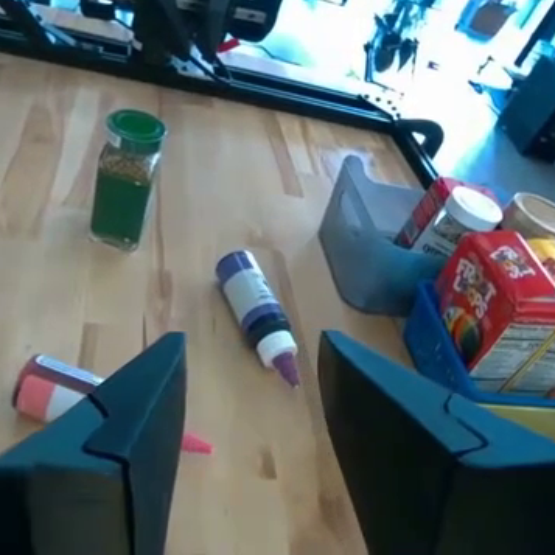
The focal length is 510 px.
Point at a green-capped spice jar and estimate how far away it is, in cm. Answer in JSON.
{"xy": [136, 129], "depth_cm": 36.9}
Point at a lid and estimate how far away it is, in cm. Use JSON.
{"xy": [474, 210], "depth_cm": 40.2}
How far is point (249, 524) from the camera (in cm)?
29.8
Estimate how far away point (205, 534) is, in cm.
28.8
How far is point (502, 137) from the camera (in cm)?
332.0
